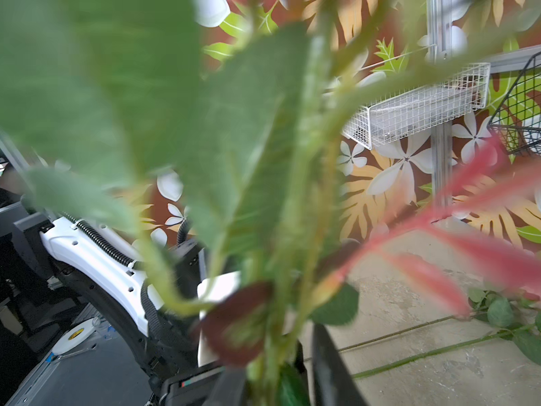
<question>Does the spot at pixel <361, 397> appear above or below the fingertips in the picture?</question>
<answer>Below.</answer>
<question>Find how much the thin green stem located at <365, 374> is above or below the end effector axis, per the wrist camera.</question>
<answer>351 millimeters down.</answer>
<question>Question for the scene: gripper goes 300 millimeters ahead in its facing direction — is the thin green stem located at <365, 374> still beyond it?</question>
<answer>Nope.</answer>
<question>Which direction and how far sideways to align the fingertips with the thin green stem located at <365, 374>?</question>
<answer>144 millimeters to the right.</answer>
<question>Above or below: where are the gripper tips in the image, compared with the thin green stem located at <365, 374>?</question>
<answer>Above.</answer>
